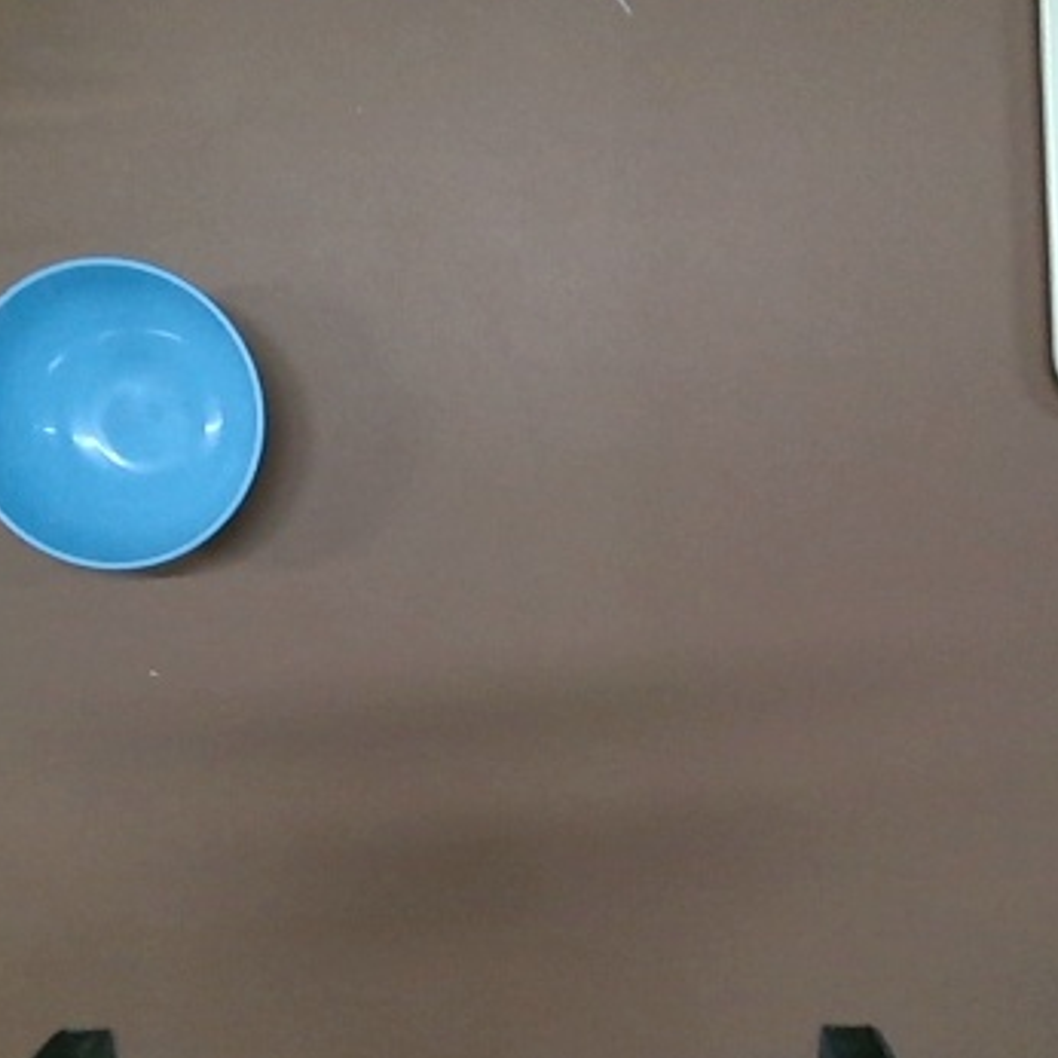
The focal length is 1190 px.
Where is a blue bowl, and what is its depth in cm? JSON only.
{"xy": [105, 389], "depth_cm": 54.8}
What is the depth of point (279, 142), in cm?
54.7
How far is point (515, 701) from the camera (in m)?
0.584
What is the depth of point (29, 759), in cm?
58.2
